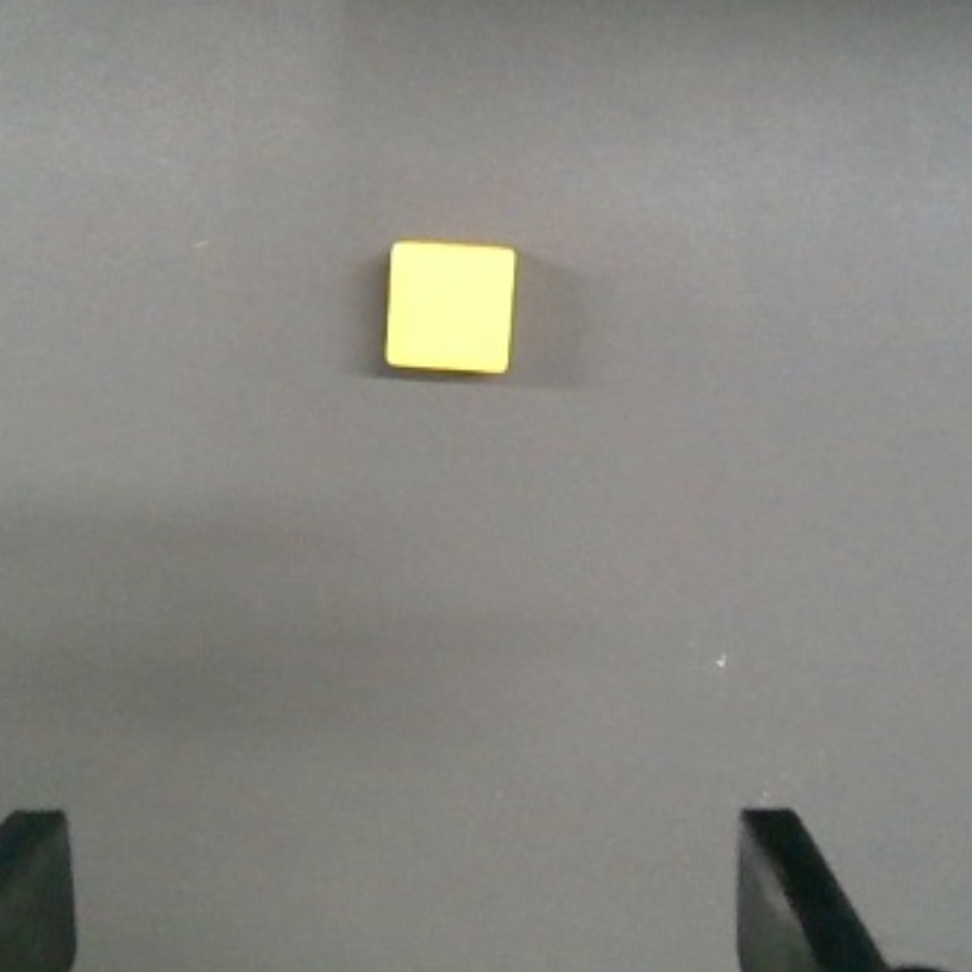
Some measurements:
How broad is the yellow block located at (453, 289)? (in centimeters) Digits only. 5.1
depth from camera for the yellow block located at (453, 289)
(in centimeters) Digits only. 47.0
